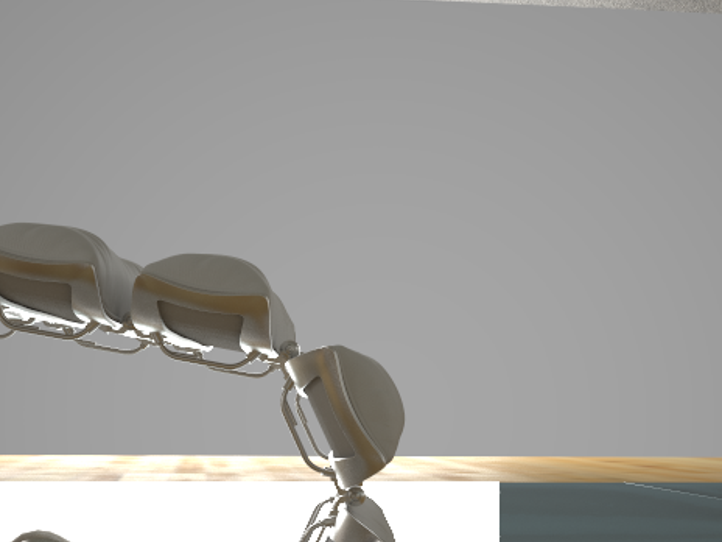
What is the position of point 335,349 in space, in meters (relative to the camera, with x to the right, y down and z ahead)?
(-0.02, 0.07, 1.24)

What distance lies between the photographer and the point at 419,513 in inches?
127

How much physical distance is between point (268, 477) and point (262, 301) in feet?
12.3

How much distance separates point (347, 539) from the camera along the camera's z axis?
1.25 meters

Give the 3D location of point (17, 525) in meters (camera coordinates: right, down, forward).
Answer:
(-0.70, 0.52, 2.82)

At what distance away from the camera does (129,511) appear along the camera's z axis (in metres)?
3.22

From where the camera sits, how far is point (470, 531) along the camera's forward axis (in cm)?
273

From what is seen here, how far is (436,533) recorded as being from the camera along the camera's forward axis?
2691mm

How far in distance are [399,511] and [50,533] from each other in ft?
6.09

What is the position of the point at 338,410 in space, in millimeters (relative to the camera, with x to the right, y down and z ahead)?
(-20, 126, 1241)

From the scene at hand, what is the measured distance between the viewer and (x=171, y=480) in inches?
183

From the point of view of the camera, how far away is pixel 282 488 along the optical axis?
4221 millimetres

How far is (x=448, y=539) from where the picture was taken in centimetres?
256

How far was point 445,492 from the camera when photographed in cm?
403
